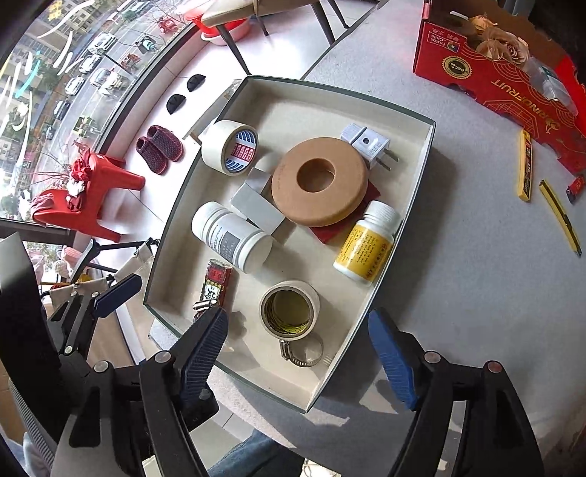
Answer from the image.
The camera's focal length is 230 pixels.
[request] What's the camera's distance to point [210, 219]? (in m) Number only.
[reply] 0.188
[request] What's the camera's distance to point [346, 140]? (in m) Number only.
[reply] 0.193
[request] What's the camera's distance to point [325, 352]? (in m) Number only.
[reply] 0.193
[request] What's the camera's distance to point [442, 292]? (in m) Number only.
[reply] 0.175
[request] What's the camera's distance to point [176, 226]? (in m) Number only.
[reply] 0.222
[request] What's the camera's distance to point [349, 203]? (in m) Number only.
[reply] 0.170
